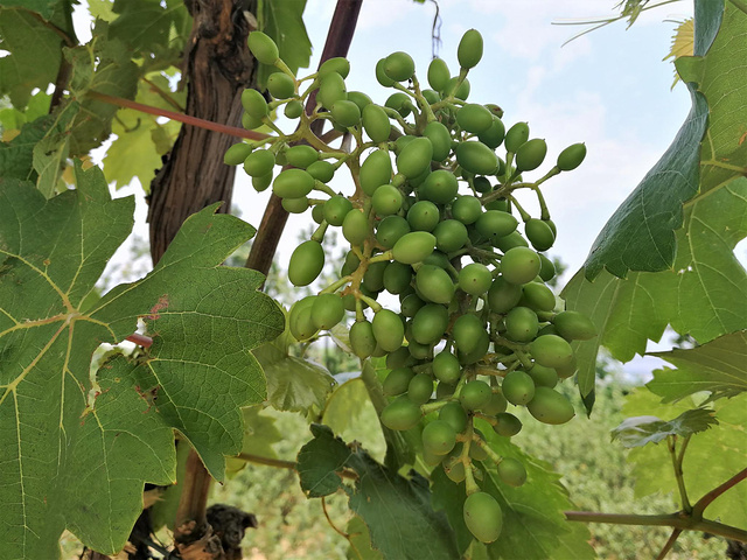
camera range to the grape leaf at column 141, row 135:
55.4 centimeters
point-to-point distance the spot at column 100, row 404–the grape leaf at column 141, row 135:
29.8 centimeters
the unripe green grape at column 483, row 517 depth value:
24.7 centimeters
the spot at column 173, row 331 distance to camera:
29.2 centimeters
lens-to-spot at column 11, row 418 distance:
29.5 centimeters
measured distance the unripe green grape at column 483, row 517 to the spot at column 11, row 418:
15.3 centimeters
estimated 3D distance, the spot at column 173, row 331 to the spot at column 39, row 265:
6.2 centimeters
